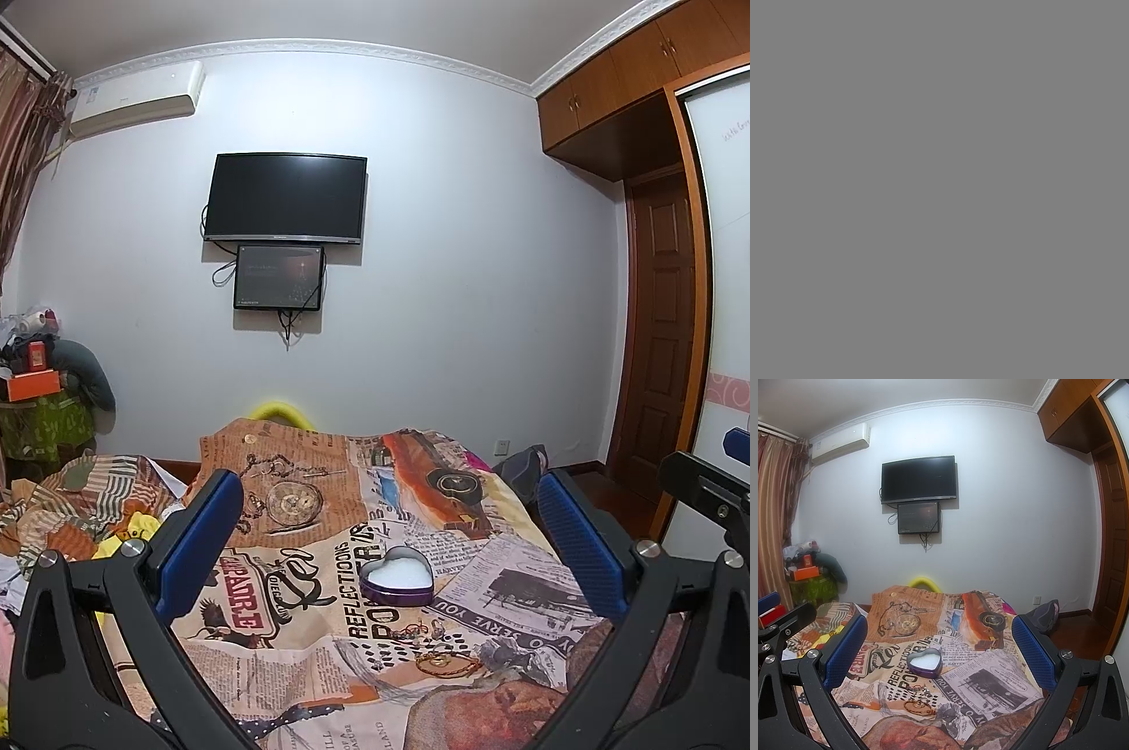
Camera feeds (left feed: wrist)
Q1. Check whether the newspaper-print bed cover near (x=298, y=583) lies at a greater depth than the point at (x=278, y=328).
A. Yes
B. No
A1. B

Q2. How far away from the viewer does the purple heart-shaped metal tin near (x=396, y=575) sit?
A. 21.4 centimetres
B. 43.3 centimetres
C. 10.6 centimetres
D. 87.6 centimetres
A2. B

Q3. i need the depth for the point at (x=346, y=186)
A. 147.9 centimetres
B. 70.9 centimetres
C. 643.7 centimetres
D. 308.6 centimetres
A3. A

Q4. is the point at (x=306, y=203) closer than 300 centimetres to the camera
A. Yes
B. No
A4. A

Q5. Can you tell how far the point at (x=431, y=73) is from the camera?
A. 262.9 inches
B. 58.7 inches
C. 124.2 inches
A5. B

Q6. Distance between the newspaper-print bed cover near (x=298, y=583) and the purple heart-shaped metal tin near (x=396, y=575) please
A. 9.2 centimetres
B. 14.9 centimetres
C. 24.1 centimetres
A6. B

